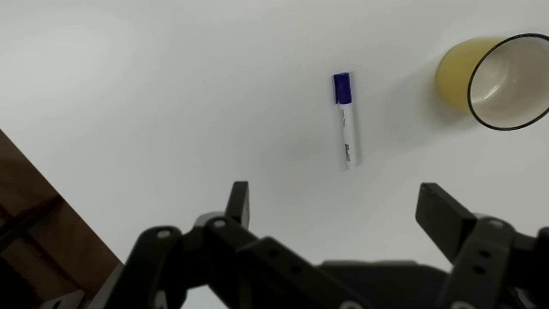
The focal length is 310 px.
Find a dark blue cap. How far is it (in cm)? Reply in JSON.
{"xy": [342, 80], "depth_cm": 39.1}
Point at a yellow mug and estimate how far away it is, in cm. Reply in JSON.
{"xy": [492, 70], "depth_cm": 38.8}
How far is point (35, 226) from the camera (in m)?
1.381
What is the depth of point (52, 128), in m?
0.432
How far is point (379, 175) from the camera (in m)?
0.456
